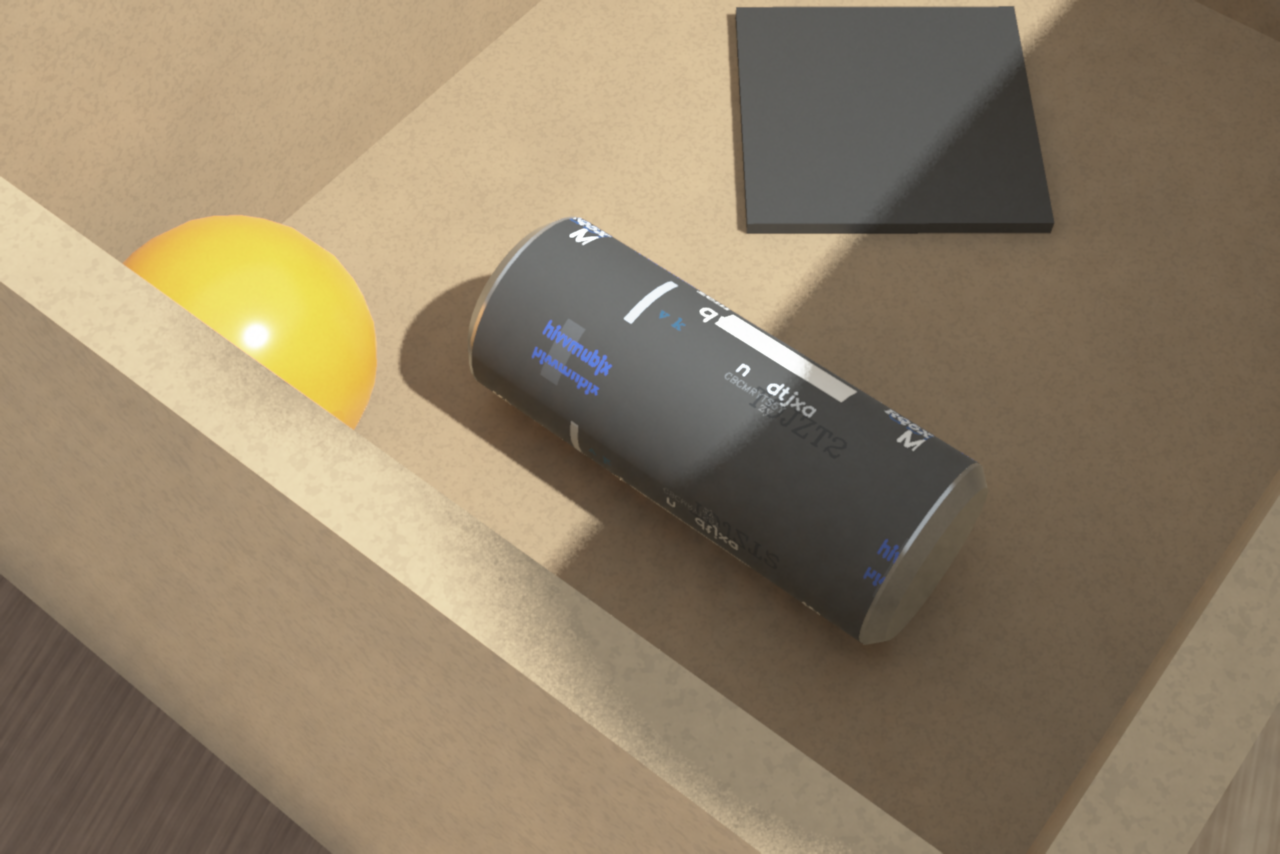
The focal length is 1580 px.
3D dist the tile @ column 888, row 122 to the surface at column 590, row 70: 3.9 inches
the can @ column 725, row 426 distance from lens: 15.1 inches
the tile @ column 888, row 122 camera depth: 19.5 inches
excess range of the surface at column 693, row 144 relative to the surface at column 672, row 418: 4.3 inches
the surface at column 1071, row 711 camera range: 15.6 inches
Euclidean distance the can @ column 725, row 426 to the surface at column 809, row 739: 3.2 inches
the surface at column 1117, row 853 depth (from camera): 6.3 inches
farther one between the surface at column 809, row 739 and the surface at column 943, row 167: the surface at column 943, row 167
